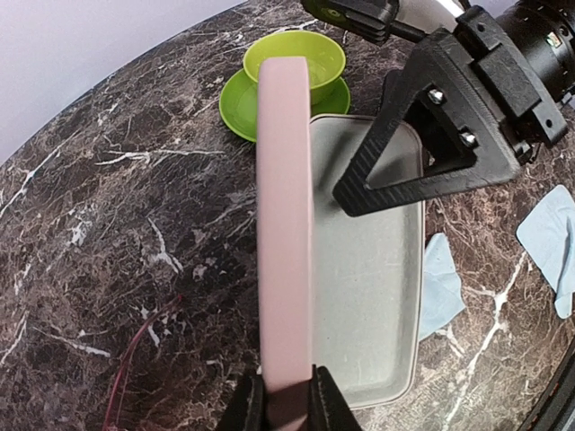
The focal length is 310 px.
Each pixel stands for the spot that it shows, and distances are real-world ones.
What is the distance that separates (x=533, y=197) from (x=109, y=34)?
643mm

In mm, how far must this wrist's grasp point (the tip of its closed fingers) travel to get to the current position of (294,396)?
13

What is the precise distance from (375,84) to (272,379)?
376 millimetres

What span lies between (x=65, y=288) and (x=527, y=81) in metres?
0.400

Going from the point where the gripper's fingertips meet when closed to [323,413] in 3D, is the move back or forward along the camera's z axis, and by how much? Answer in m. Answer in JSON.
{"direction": "back", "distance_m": 0.025}

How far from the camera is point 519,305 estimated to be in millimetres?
233

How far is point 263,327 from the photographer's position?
0.081 m

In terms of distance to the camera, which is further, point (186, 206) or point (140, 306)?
point (186, 206)

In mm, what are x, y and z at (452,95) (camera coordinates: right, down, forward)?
(66, -46, 99)

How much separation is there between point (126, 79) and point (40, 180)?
19.9 cm

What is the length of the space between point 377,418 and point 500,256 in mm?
198

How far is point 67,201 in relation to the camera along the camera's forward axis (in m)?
0.318

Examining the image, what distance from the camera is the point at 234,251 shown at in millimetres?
280

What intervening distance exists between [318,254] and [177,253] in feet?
0.566

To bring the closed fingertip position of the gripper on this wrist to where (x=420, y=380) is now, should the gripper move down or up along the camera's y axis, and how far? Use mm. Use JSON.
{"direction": "down", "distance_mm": 86}

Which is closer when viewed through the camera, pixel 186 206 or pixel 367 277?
pixel 367 277

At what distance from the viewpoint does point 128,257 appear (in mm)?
284

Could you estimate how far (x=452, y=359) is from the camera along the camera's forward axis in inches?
8.78

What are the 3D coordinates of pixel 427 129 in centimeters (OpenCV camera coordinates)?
(8.1, -4.8, 15.2)

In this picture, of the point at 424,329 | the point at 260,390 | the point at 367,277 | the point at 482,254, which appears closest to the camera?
the point at 260,390

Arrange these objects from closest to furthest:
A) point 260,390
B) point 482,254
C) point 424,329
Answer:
point 260,390, point 424,329, point 482,254

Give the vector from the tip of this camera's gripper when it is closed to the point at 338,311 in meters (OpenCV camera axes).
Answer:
(0.029, -0.003, 0.067)

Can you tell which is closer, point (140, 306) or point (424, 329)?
point (424, 329)

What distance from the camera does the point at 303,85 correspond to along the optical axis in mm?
80

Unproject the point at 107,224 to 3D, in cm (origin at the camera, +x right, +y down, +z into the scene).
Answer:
(-18.8, 0.9, 30.0)

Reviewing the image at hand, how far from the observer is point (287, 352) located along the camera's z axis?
0.081m

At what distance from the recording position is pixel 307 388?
0.080m
